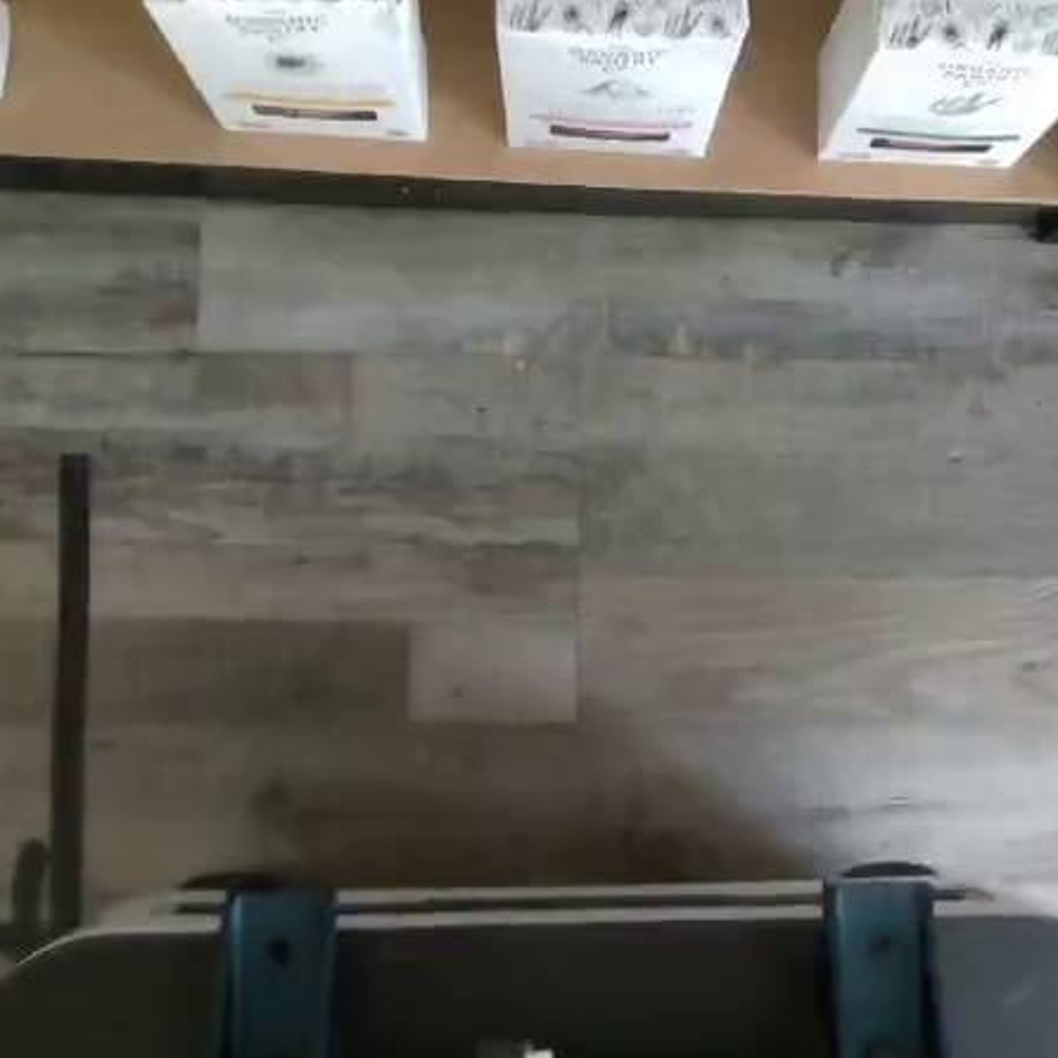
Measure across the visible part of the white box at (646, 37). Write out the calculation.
True size ≈ 12.0 cm
Edges: (499, 37), (743, 37)
Size in the image = 743 − 499 = 244 px
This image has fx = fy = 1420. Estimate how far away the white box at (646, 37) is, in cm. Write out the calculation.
Distance from the camera = focal length × true size / size in the image = 1420 × 12.0 / 244 = 69.8 cm
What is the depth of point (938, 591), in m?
0.949
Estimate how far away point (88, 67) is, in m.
0.864
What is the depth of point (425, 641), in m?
0.922
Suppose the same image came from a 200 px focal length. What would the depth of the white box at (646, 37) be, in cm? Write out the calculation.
Distance from the camera = focal length × true size / size in the image = 200 × 12.0 / 244 = 9.8 cm
